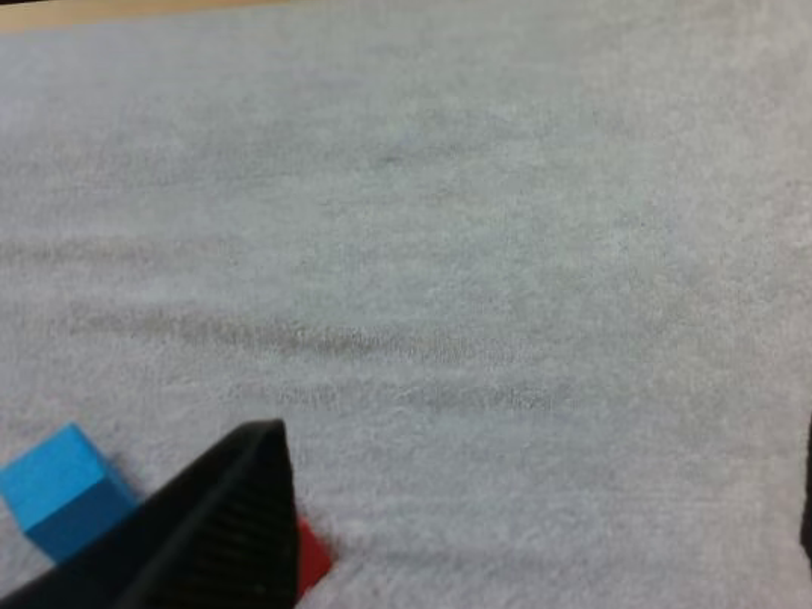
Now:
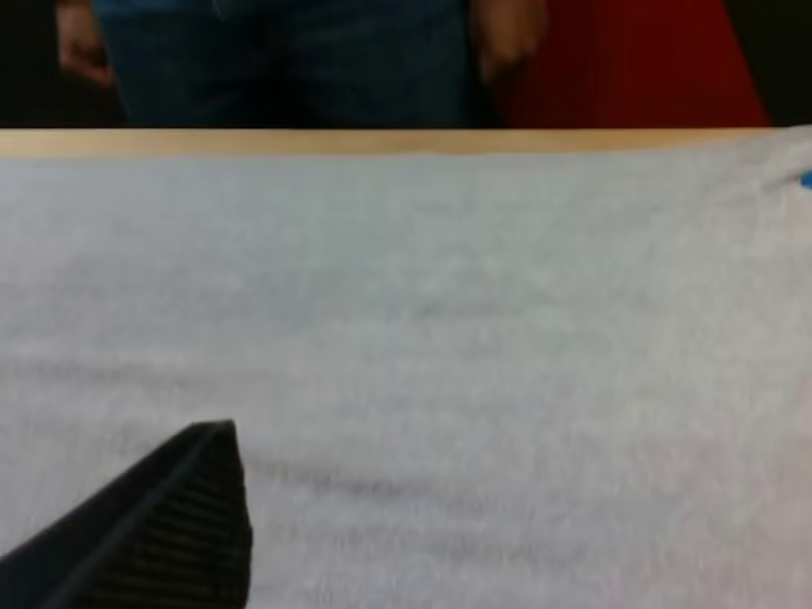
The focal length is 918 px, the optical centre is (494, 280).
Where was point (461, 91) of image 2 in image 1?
out of view
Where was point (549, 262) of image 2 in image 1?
[515, 94]
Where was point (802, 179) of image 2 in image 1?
out of view
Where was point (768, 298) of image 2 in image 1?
[753, 109]
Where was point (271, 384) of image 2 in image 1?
[226, 248]
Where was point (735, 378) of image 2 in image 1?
[720, 196]
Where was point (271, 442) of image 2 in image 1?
[231, 307]
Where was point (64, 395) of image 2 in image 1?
[7, 278]
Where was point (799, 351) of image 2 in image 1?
[787, 161]
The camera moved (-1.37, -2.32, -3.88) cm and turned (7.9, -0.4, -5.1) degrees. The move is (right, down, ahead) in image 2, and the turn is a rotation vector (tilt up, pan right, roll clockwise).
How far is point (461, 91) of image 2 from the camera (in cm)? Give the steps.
Match in image 1: out of view, so can't triangulate
Depth ~ 87.8 cm
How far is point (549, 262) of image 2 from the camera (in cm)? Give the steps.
Match in image 1: (515, 94)
Lens distortion: small
Without the rotation = (515, 94) rotated by (-7.9, 0.4, 5.1) degrees = (532, 226)
Parallax in y = 226 - 262 = -36 px
Pixels from centre = 226 - 280 = -54 px
Depth = (focal length * move down - pixels from centre * move ahead) / parallax = (918 * (-2.32) - (-54) * (-3.88)) / (-36) = (-2129.76 - 209.52) / (-36) = -2339.28 / (-36) = 65.0 cm
